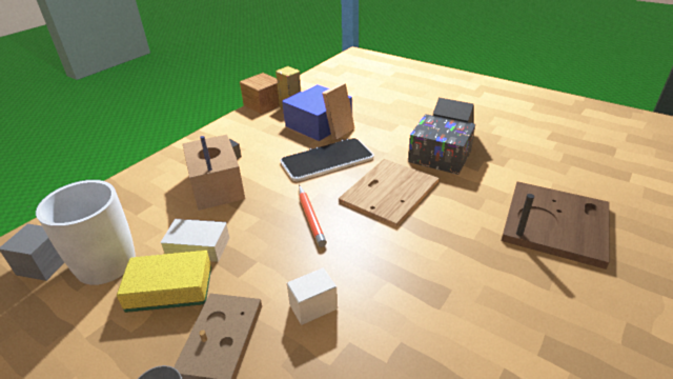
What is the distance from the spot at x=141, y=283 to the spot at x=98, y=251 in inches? 2.7 inches
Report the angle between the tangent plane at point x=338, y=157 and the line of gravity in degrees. 90°
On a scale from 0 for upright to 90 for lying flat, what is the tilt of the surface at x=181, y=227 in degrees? 90°
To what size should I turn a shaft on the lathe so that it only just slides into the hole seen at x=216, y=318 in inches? 0.9 inches
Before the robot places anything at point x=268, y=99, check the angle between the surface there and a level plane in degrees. 90°
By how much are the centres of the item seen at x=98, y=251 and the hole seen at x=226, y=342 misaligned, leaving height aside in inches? 9.3 inches
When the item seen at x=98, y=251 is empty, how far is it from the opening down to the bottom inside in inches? 4.0 inches
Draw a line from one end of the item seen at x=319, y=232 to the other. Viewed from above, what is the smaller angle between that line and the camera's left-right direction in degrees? 73°
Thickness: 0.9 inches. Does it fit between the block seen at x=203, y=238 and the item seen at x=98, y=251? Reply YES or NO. YES
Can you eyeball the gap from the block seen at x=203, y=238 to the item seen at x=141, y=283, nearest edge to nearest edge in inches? 0.4 inches
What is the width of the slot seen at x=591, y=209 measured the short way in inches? 0.7 inches
